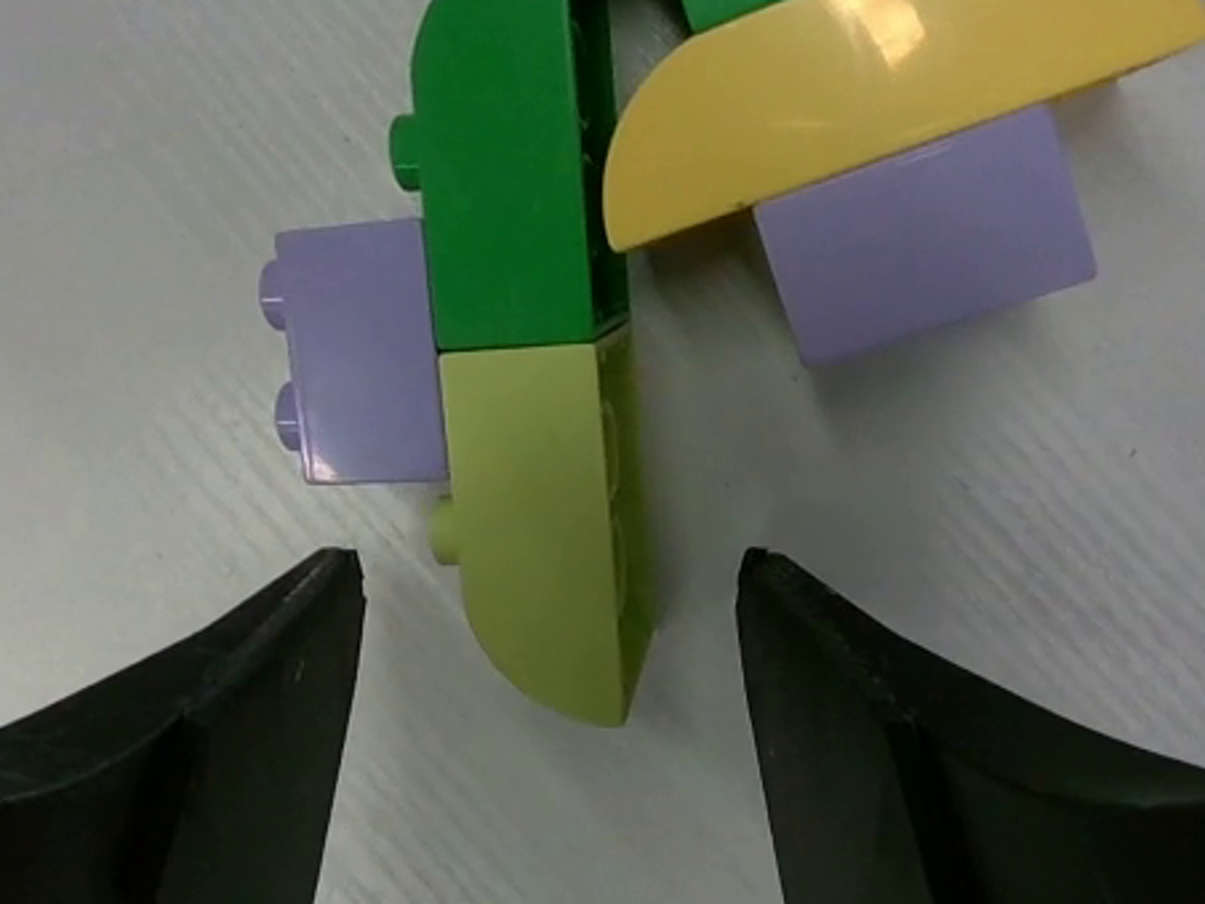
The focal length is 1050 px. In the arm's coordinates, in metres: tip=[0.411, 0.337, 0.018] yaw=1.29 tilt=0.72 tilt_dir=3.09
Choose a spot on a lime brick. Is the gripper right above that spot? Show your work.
Lime brick: at (550, 513)
Where the gripper would land: (545, 572)
Offset right in the image ≈ 0.005 m
Offset up in the image ≈ 0.014 m
Image right, in the arm's axes = (cos(yaw), sin(yaw)) = (cos(1.29), sin(1.29)) = (0.277, 0.961)
Image up, in the arm's axes = (-sin(yaw), cos(yaw)) = (-0.961, 0.277)
Move = offset right × image right + offset up × image up = 0.005 × (0.277, 0.961) + 0.014 × (-0.961, 0.277) = (-0.012, 0.009) m
New position = tip + move = (0.411, 0.337) + (-0.012, 0.009) = (0.399, 0.346) m
Distance to move = √((-0.012)² + 0.009²) = 0.015 m
Lined up (within 0.02 m)? 0.015 < 0.02, so yes
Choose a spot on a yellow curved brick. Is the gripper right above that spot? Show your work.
Yellow curved brick: at (902, 70)
Where the gripper would land: (545, 572)
Offset right in the image ≈ 0.043 m
Offset up in the image ≈ 0.063 m
Image right, in the arm's axes = (cos(yaw), sin(yaw)) = (cos(1.29), sin(1.29)) = (0.277, 0.961)
Image up, in the arm's axes = (-sin(yaw), cos(yaw)) = (-0.961, 0.277)
Move = offset right × image right + offset up × image up = 0.043 × (0.277, 0.961) + 0.063 × (-0.961, 0.277) = (-0.049, 0.059) m
New position = tip + move = (0.411, 0.337) + (-0.049, 0.059) = (0.362, 0.396) m
Distance to move = √((-0.049)² + 0.059²) = 0.077 m
Lined up (within 0.02 m)? 0.077 ≥ 0.02, so no
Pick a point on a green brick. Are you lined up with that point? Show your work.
Green brick: at (507, 140)
Where the gripper would land: (545, 572)
Offset right in the image ≈ 0.001 m
Offset up in the image ≈ 0.058 m
Image right, in the arm's axes = (cos(yaw), sin(yaw)) = (cos(1.29), sin(1.29)) = (0.277, 0.961)
Image up, in the arm's axes = (-sin(yaw), cos(yaw)) = (-0.961, 0.277)
Move = offset right × image right + offset up × image up = 0.001 × (0.277, 0.961) + 0.058 × (-0.961, 0.277) = (-0.055, 0.017) m
New position = tip + move = (0.411, 0.337) + (-0.055, 0.017) = (0.356, 0.354) m
Distance to move = √((-0.055)² + 0.017²) = 0.058 m
Lined up (within 0.02 m)? 0.058 ≥ 0.02, so no
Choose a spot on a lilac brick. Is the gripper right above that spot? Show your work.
Lilac brick: at (355, 350)
Where the gripper would land: (545, 572)
Offset right in the image ≈ -0.018 m
Offset up in the image ≈ 0.033 m
Image right, in the arm's axes = (cos(yaw), sin(yaw)) = (cos(1.29), sin(1.29)) = (0.277, 0.961)
Image up, in the arm's axes = (-sin(yaw), cos(yaw)) = (-0.961, 0.277)
Move = offset right × image right + offset up × image up = -0.018 × (0.277, 0.961) + 0.033 × (-0.961, 0.277) = (-0.037, -0.008) m
New position = tip + move = (0.411, 0.337) + (-0.037, -0.008) = (0.374, 0.329) m
Distance to move = √((-0.037)² + (-0.008)²) = 0.038 m
Lined up (within 0.02 m)? 0.038 ≥ 0.02, so no
